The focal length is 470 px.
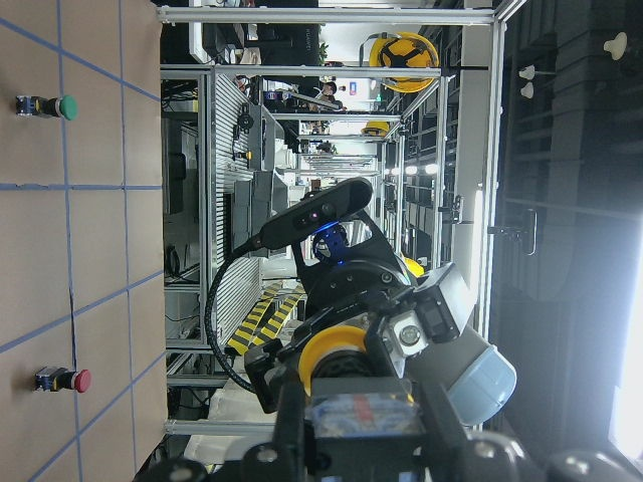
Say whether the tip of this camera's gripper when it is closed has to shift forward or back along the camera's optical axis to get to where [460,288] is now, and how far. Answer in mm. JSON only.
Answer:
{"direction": "forward", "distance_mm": 93}

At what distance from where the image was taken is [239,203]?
211.7cm

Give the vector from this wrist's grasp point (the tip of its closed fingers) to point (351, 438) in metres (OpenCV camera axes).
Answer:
(-0.005, -0.002, -0.027)

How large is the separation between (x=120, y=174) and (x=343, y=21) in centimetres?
73.3

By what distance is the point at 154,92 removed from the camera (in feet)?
4.084

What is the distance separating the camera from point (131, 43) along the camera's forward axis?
1100 millimetres

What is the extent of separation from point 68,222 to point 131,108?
0.375 m

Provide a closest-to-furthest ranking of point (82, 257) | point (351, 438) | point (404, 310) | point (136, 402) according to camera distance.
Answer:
point (351, 438)
point (404, 310)
point (82, 257)
point (136, 402)

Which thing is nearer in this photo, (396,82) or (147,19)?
(147,19)

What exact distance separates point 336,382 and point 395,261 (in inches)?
6.85

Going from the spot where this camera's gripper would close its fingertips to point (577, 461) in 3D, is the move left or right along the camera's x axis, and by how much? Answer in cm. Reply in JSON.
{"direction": "right", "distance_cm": 4.3}

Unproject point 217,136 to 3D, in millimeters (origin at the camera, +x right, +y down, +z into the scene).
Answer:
(-453, -454, 1978)

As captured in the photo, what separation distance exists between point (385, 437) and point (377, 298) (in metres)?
0.123

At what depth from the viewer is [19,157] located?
0.721m

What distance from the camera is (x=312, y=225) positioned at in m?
0.327

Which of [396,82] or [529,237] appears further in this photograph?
[396,82]

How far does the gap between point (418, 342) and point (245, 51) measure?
2.571 m

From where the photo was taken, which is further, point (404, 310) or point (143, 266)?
point (143, 266)

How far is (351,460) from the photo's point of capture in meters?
0.135

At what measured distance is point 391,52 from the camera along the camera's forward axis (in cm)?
196.8

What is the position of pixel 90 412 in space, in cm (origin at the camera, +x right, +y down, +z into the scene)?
(-47.9, 34.8, 95.5)

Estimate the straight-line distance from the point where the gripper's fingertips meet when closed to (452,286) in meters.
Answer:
0.102

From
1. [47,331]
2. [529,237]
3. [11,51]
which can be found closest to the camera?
[11,51]

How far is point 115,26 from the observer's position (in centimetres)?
101.9

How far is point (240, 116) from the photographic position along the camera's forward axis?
2353 mm

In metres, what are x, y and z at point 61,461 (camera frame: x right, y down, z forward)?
(-0.481, 0.401, 0.851)

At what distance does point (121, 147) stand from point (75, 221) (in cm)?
25.0
